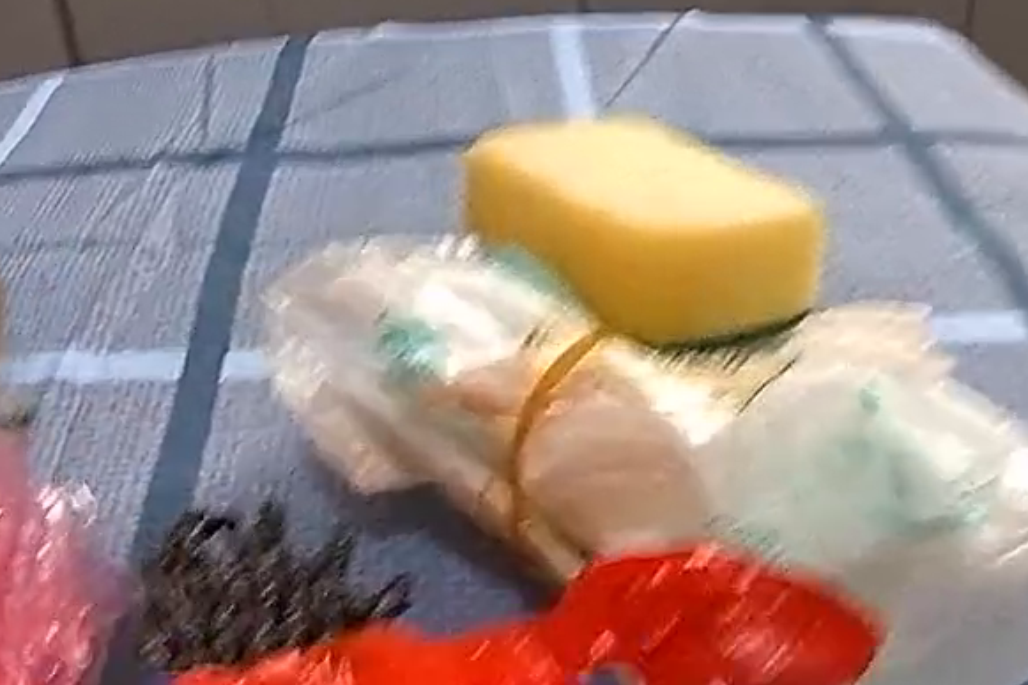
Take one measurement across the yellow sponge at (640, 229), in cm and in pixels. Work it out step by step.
Actual span ≈ 7.9 cm
Edge pixels: (469, 147), (809, 311)
Apparent span = √((809 - 469)² + (311 - 147)²) = 377 px
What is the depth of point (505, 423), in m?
0.17
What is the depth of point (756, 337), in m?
0.21
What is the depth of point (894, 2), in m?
0.96
